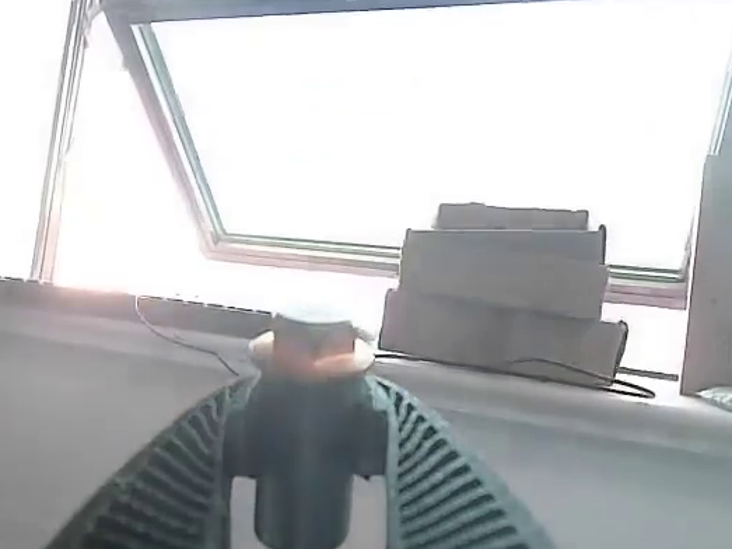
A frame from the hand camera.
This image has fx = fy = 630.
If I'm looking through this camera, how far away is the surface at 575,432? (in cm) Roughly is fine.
46 centimetres.
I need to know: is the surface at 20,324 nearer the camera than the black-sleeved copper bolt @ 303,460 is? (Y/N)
N.
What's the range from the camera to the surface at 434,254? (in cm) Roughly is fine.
49 centimetres.
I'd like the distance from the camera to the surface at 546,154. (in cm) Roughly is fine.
70 centimetres.
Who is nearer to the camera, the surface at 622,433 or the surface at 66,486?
The surface at 622,433.
